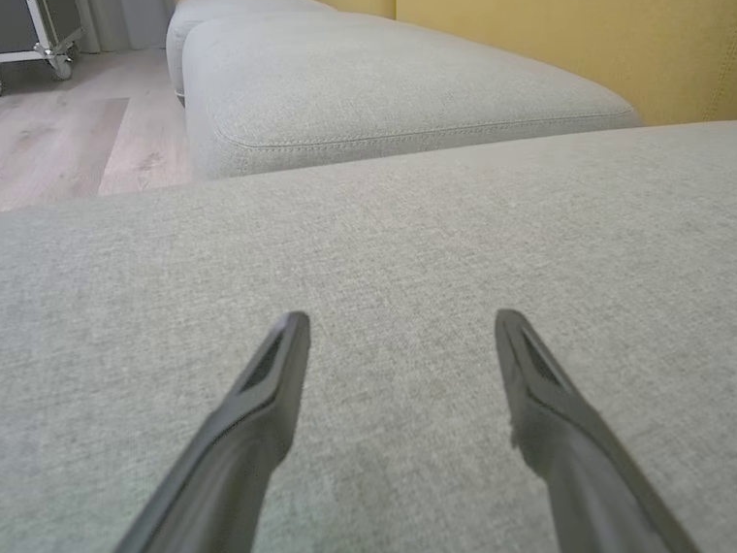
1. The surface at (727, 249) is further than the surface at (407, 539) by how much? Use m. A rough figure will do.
0.09
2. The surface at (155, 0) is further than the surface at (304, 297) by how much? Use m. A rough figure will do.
2.82
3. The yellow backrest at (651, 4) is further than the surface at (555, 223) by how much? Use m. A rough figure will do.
0.41
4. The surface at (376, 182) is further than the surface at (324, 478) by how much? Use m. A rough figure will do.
0.15
